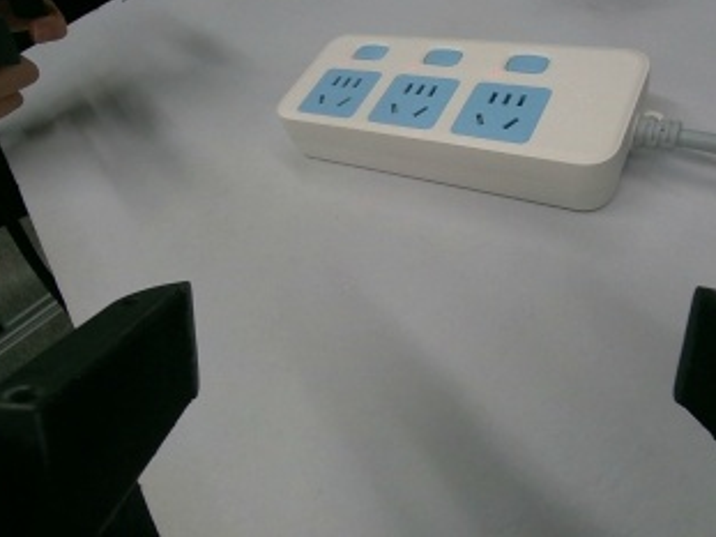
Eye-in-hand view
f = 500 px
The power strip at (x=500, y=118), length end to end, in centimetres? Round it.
About 16 centimetres
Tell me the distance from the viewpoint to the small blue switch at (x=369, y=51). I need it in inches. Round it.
About 10 inches
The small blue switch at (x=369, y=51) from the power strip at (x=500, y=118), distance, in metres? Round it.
About 0.09 metres
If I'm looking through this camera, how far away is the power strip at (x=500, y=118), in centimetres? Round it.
About 21 centimetres
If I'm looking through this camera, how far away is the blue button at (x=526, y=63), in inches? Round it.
About 9 inches
